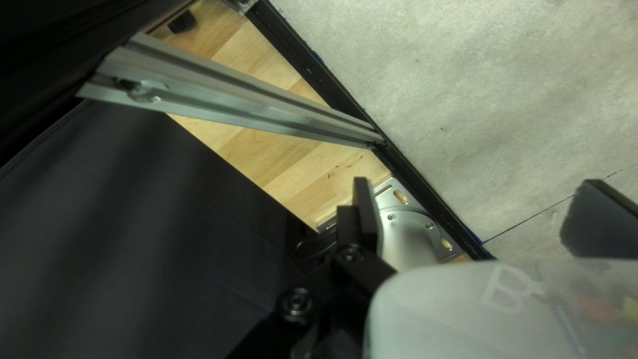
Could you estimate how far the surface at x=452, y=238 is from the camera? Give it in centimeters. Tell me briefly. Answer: I'd estimate 48.3 centimetres.
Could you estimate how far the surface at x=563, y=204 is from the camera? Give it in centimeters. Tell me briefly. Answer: I'd estimate 47.2 centimetres.
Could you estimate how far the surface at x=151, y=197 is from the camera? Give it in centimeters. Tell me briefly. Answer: I'd estimate 45.5 centimetres.
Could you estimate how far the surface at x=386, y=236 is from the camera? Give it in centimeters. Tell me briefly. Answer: I'd estimate 44.1 centimetres.
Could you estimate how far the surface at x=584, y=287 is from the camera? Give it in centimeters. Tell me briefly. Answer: I'd estimate 7.5 centimetres.
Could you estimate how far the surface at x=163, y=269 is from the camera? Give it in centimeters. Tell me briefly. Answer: I'd estimate 43.1 centimetres.
